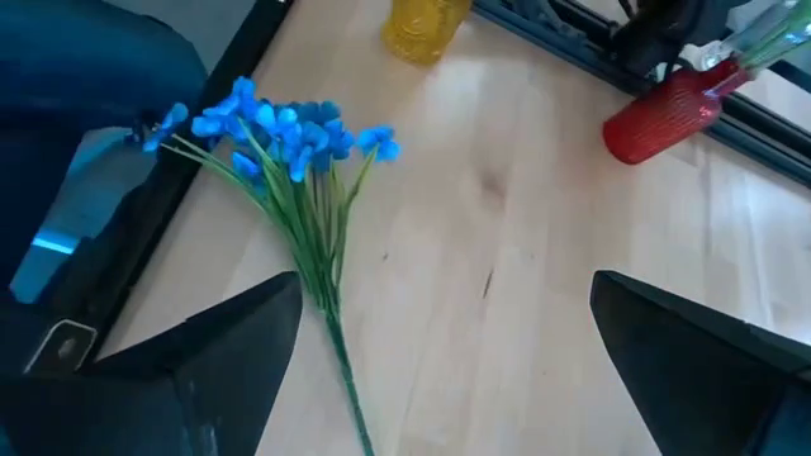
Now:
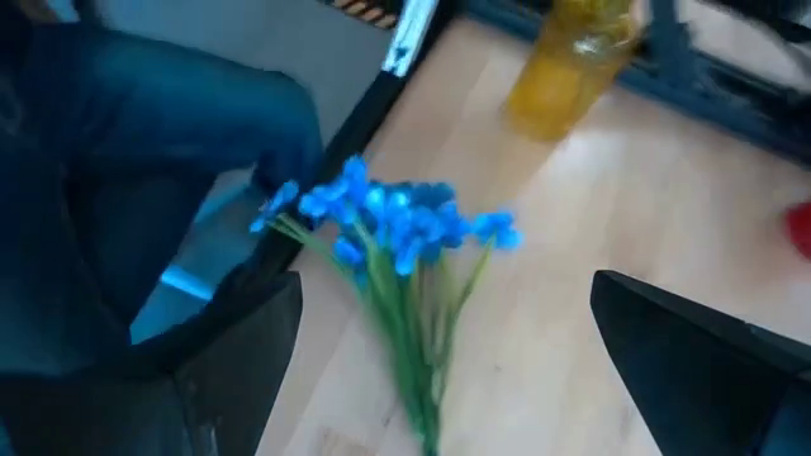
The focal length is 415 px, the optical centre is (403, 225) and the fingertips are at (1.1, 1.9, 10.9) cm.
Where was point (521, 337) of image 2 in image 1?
[405, 232]
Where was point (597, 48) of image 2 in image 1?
out of view
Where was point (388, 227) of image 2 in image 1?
[280, 141]
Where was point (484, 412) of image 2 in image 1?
[376, 288]
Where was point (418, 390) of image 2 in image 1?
[319, 274]
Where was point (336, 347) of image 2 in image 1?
[243, 252]
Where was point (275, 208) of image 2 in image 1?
[168, 127]
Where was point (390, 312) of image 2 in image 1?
[289, 214]
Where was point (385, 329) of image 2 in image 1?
[286, 230]
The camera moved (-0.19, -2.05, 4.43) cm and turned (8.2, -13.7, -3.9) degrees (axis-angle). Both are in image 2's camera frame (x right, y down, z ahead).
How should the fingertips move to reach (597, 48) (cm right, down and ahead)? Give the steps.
Match in image 1: out of view, so can't triangulate
Estimated depth ~ 27.5 cm
Right of the camera ~ 13.0 cm
Down from the camera ~ -11.8 cm
From the fingertips = (right, down, depth) - fingertips = (13.0, -11.8, 27.5) - (1.1, 1.9, 10.9) = (11.9, -13.7, 16.6) cm
Between the fingers? no
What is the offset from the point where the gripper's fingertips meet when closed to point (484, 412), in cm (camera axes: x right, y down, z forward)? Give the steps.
Match in image 1: (376, 288)
Lens distortion: small
Without the rotation = (376, 288) rotated by (-8.2, 13.7, 3.9) degrees = (470, 353)
Parallax in y = 353 - 412 = -59 px
Pixels from centre = 353 - 225 = 128 px
Depth = (focal length * move down - pixels from centre * move ahead) / parallax = (415 * (-2.05) - 128 * 4.43) / (-59) = (-850.75 - 567.04) / (-59) = -1417.79 / (-59) = 24.0 cm
Right of the camera = (x - centre x) * depth / focal length = (484 - 403) * 24.0 / 415 = 4.7 cm
Down from the camera = (y - centre y) * depth / focal length = (412 - 225) * 24.0 / 415 = 10.8 cm
From the fingertips = (right, down, depth) - fingertips = (4.7, 10.8, 24.0) - (1.1, 1.9, 10.9) = (3.6, 8.9, 13.1) cm
Between the fingers? no
